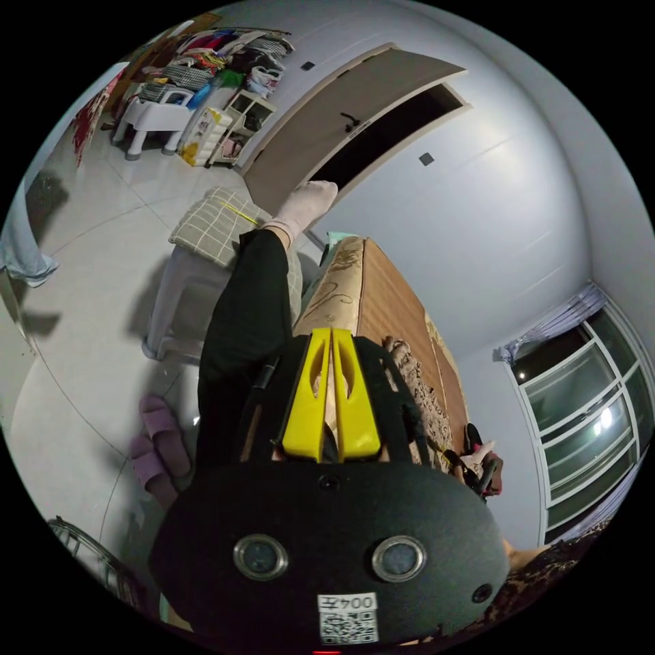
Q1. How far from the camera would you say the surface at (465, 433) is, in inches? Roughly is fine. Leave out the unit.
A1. 48

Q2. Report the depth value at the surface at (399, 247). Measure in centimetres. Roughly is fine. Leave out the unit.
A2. 210

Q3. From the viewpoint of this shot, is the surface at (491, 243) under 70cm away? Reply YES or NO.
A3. NO

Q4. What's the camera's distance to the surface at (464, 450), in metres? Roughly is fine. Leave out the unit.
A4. 1.07

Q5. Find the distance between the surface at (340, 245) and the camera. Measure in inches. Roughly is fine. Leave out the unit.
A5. 56

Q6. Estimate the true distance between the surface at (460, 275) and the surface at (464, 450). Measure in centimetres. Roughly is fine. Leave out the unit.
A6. 202

